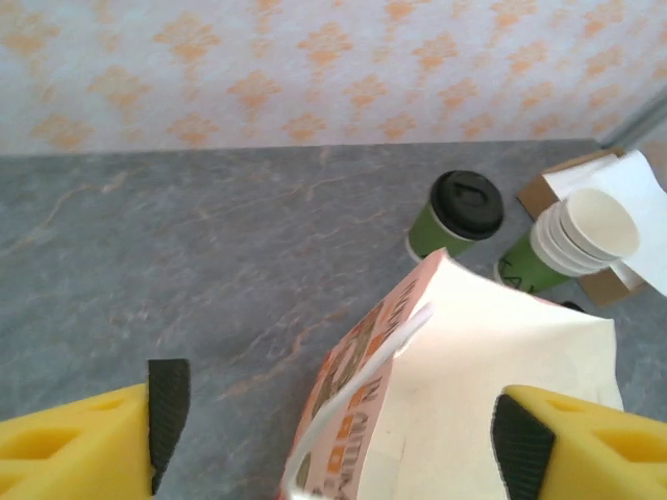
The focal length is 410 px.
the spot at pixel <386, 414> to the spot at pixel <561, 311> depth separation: 8 in
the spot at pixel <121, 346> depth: 16 in
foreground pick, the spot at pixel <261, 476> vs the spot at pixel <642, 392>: The spot at pixel <261, 476>
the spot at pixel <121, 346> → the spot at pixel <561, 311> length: 15 in
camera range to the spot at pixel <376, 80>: 20 in
